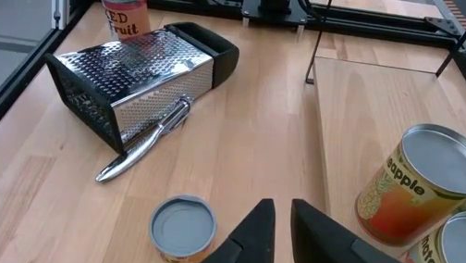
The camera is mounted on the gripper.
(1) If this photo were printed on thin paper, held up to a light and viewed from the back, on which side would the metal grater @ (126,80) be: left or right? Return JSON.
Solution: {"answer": "right"}
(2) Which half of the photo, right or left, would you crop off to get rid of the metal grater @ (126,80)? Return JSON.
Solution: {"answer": "left"}
